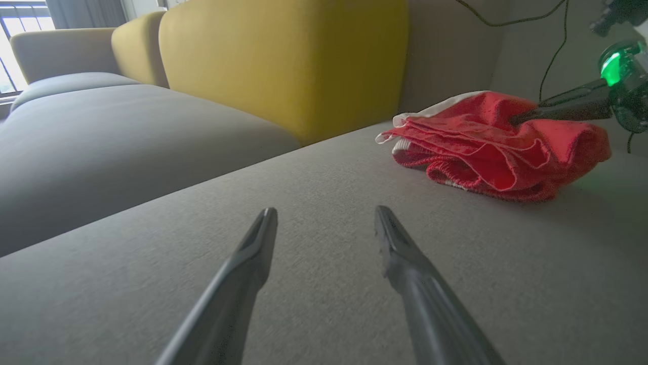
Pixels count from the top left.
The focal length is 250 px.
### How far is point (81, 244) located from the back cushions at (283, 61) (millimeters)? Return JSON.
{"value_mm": 524}

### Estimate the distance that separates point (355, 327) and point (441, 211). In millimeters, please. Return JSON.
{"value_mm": 140}

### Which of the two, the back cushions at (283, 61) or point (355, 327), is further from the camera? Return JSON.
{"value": "back cushions at (283, 61)"}

